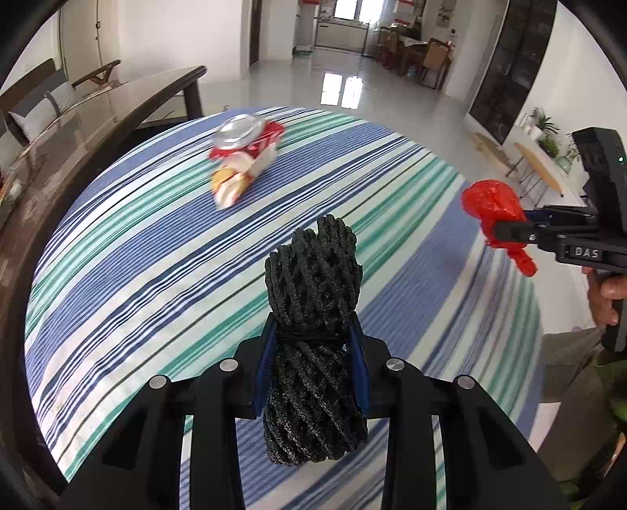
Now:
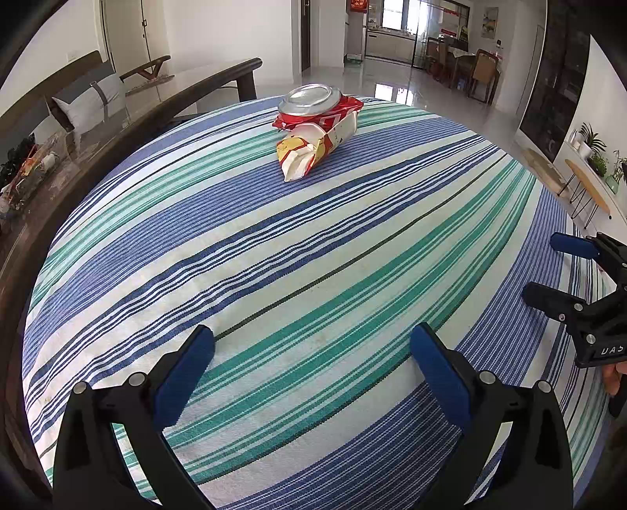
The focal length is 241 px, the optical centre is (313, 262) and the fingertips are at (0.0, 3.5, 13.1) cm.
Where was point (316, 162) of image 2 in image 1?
[240, 192]
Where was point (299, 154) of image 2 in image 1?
[229, 184]
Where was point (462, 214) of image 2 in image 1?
[363, 222]
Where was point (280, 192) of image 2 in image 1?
[216, 219]
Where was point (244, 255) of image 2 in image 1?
[193, 274]
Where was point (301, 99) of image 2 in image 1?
[230, 132]
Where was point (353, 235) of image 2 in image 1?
[268, 251]
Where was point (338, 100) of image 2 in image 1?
[263, 129]
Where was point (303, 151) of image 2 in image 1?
[233, 181]
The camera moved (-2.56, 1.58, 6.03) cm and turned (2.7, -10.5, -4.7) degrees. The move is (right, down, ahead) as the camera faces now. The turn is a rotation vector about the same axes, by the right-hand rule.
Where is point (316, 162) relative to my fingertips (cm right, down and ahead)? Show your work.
In image 1: (240, 192)
Lens distortion: small
Corrected for the turn = (240, 192) rotated by (-2.7, 10.5, 4.7) degrees = (292, 203)
Parallax in y = 203 - 162 = 41 px
Pixels from centre = 203 - 262 = -59 px
Depth = (focal length * move down - pixels from centre * move ahead) / parallax = (241 * 1.58 - (-59) * 6.03) / 41 = (380.78 - (-355.77)) / 41 = 736.55 / 41 = 18.0 cm
Right of the camera: about 0.3 cm
Down from the camera: about -8.0 cm
From the fingertips = (right, down, depth) - fingertips = (0.3, -8.0, 18.0) - (0.0, 3.5, 13.1) = (0.3, -11.5, 4.9) cm
Between the fingers? no
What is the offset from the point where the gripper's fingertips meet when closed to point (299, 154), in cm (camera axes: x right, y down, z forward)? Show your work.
In image 1: (229, 184)
Lens distortion: small
Corrected for the turn = (229, 184) rotated by (-2.7, 10.5, 4.7) degrees = (283, 195)
Parallax in y = 195 - 154 = 41 px
Pixels from centre = 195 - 262 = -67 px
Depth = (focal length * move down - pixels from centre * move ahead) / parallax = (241 * 1.58 - (-67) * 6.03) / 41 = (380.78 - (-404.01)) / 41 = 784.79 / 41 = 19.1 cm
Right of the camera: about -1.2 cm
Down from the camera: about -9.3 cm
From the fingertips = (right, down, depth) - fingertips = (-1.2, -9.3, 19.1) - (0.0, 3.5, 13.1) = (-1.2, -12.8, 6.0) cm
Between the fingers? no
